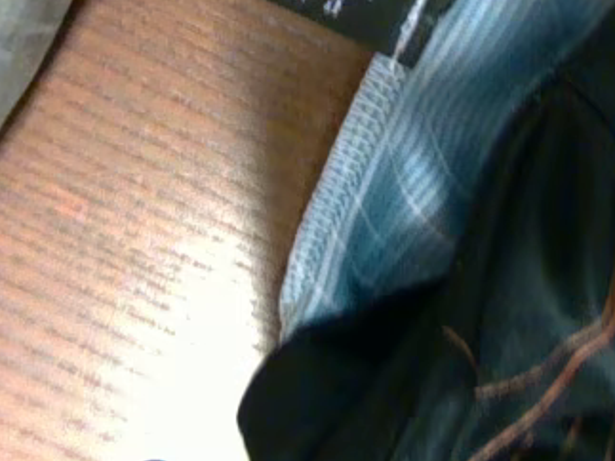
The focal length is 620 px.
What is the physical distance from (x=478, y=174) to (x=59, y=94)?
85 mm

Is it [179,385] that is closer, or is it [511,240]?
[511,240]

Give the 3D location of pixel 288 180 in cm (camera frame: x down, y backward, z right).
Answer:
(-1.0, -13.1, -0.3)

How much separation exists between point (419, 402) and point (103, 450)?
0.078m

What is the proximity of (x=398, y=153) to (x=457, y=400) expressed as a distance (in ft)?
0.166

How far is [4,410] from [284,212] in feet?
0.259

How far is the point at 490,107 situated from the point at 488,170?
0.012m

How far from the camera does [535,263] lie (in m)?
0.119

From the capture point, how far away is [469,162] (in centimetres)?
12.0

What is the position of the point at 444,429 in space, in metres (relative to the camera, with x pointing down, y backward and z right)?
(0.040, -0.120, 0.028)

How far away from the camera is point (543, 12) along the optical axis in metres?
0.113

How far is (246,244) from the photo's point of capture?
135 millimetres

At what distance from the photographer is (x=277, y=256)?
0.135 meters

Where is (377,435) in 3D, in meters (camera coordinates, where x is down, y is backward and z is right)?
(0.037, -0.109, 0.013)

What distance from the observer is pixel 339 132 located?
128 millimetres

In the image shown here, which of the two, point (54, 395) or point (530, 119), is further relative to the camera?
point (54, 395)

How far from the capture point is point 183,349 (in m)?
0.142

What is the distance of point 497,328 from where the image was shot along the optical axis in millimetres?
120

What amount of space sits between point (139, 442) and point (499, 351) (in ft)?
0.278

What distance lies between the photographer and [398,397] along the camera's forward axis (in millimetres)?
113
